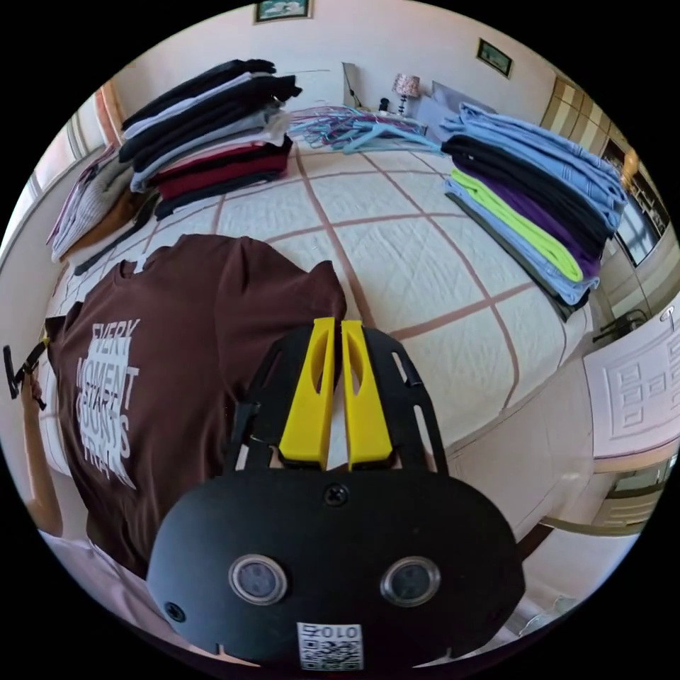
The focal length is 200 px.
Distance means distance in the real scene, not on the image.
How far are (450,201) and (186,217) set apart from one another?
571 mm

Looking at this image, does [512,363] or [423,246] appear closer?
[512,363]

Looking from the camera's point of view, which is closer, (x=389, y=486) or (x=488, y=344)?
(x=389, y=486)

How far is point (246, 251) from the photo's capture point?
0.22 m

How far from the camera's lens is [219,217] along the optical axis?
0.921ft

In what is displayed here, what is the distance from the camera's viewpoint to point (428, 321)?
0.22 metres

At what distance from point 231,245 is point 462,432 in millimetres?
398

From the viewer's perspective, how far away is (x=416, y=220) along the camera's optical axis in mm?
282

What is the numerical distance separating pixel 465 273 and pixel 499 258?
116mm

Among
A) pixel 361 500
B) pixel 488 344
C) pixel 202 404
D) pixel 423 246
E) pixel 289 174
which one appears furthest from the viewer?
pixel 289 174

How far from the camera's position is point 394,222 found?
0.28m

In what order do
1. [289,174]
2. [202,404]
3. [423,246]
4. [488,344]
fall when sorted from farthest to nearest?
[289,174]
[423,246]
[488,344]
[202,404]

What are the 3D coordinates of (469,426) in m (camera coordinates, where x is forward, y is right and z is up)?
(0.211, 0.162, -0.099)

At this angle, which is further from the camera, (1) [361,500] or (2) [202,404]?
(2) [202,404]

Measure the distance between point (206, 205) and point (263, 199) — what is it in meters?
0.14

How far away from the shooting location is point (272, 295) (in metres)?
0.21

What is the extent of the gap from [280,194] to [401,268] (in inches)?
10.96

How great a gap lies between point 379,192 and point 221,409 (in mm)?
435

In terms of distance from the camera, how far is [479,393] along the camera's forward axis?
20.0 cm

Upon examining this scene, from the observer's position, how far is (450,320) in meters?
0.22

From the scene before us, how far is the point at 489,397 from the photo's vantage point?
20.4cm

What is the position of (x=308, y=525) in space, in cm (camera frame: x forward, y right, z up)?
(3.8, -0.8, -4.5)

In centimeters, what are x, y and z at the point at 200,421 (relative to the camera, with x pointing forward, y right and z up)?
(17.3, -14.9, -7.9)
